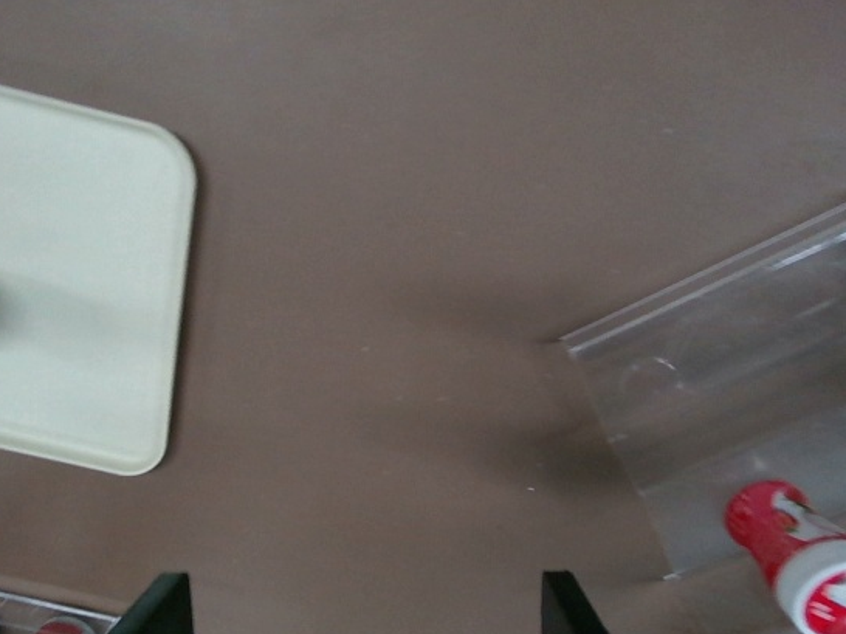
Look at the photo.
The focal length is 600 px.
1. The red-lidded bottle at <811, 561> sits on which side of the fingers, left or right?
right
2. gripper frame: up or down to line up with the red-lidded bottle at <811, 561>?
down
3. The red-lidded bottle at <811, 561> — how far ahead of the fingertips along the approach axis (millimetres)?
143
